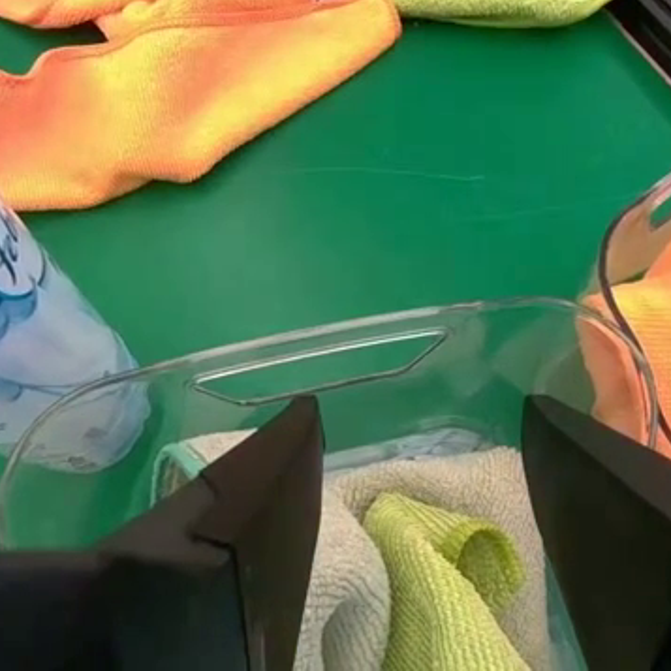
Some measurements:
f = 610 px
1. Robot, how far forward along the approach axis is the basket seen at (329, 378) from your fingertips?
6.0 in
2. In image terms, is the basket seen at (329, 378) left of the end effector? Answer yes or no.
yes
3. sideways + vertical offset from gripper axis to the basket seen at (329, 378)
left by 1.0 in and down by 2.3 in
